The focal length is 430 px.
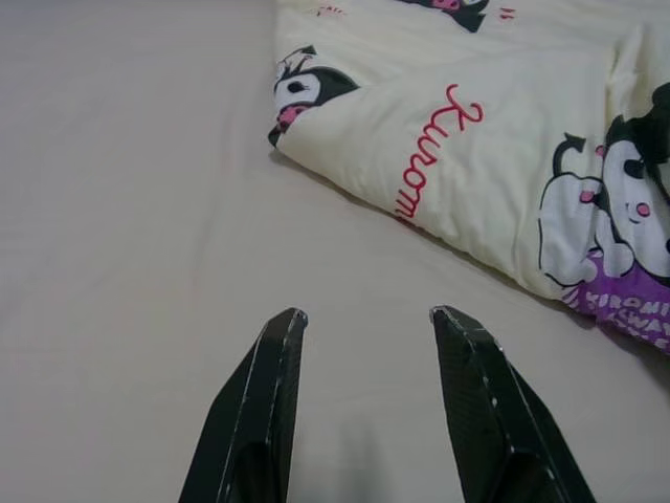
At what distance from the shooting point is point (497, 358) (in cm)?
8.3

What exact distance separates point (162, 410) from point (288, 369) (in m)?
0.250

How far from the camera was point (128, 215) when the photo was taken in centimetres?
41.5

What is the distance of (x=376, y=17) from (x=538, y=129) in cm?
39.2

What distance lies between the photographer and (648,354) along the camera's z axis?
1.050 ft

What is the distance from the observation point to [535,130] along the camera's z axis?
14.25 inches

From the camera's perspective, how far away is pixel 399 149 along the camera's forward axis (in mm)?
393

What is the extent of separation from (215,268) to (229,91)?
0.309 metres

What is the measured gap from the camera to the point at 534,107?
14.73 inches

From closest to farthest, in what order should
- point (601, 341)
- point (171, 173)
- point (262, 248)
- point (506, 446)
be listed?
point (506, 446) < point (601, 341) < point (262, 248) < point (171, 173)

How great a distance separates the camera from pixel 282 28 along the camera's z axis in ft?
2.108

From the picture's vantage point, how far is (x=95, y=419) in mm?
288

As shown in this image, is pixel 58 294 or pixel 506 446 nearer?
pixel 506 446

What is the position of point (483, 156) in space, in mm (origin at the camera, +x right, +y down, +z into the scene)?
(123, -81, 367)

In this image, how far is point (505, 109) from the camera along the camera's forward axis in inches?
14.89

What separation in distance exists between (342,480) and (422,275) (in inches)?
6.83

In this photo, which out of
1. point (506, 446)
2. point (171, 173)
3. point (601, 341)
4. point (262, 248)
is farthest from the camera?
point (171, 173)

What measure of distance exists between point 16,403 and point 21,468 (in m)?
0.047

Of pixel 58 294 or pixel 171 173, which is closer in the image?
pixel 58 294

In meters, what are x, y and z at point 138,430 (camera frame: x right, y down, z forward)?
(-0.133, 0.119, 0.284)

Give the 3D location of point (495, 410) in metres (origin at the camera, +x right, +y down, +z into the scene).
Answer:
(0.027, 0.027, 0.074)

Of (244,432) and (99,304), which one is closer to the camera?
(244,432)

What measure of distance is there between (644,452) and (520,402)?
0.282 m
